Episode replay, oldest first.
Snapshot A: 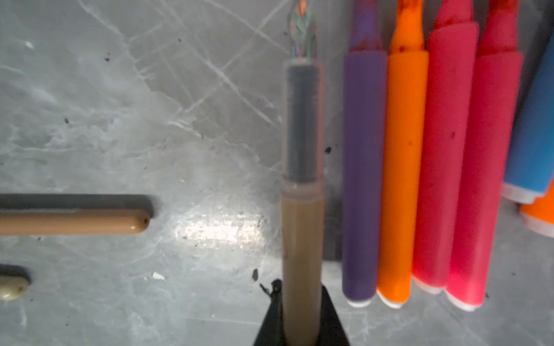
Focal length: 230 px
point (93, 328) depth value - 14cm
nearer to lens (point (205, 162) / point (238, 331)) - Point (205, 162)
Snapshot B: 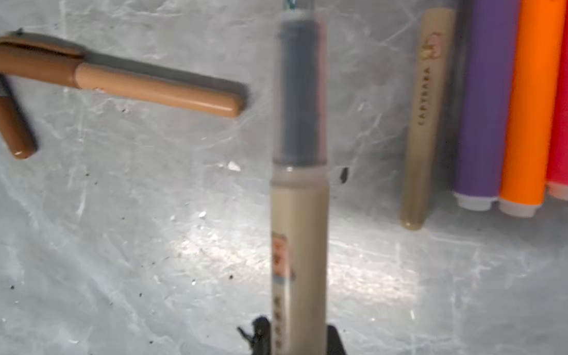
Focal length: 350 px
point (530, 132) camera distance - 11cm
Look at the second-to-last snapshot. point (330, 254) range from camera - 11cm
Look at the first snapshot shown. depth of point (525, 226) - 9cm
